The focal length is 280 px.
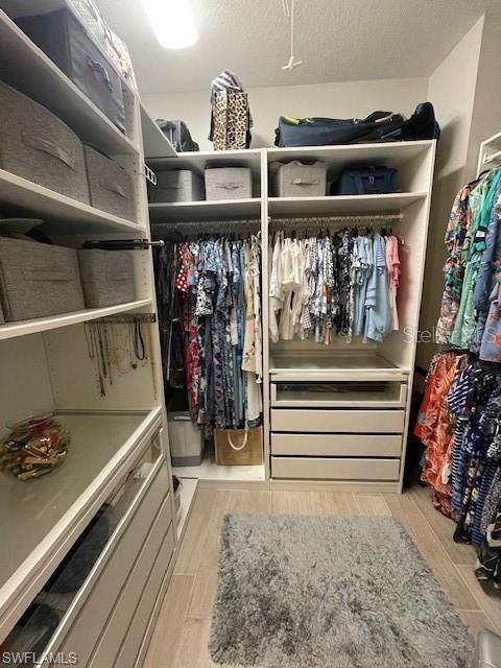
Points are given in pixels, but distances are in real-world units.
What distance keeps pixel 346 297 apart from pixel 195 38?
1.60 m

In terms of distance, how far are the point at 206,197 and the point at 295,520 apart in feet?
6.62

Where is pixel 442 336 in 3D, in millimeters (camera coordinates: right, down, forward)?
(1049, 14, 1548)

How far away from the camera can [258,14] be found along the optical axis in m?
1.42

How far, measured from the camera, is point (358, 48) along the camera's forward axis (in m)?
1.64

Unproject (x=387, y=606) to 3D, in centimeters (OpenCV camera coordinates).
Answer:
(60, 120, 124)

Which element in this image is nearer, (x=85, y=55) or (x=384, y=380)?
(x=85, y=55)

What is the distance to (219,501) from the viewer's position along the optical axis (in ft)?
6.10

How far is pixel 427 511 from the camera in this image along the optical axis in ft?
5.71

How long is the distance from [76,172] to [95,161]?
127 mm

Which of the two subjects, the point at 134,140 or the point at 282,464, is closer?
the point at 134,140

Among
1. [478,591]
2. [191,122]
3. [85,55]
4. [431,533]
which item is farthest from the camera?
[191,122]

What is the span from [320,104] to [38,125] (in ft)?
6.30

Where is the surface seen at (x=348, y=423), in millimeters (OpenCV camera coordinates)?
(621, 567, 1797)

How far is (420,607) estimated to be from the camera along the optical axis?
4.05ft

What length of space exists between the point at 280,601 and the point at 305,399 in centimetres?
99

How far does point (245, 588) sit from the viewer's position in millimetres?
1316

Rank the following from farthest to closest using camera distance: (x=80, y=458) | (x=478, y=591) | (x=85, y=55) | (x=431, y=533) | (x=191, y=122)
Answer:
(x=191, y=122), (x=431, y=533), (x=478, y=591), (x=80, y=458), (x=85, y=55)

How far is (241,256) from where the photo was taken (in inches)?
68.2

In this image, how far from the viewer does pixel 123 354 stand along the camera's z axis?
1.32 m

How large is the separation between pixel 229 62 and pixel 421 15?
104 centimetres

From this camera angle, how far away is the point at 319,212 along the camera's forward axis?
1915mm

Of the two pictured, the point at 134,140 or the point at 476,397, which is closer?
the point at 134,140
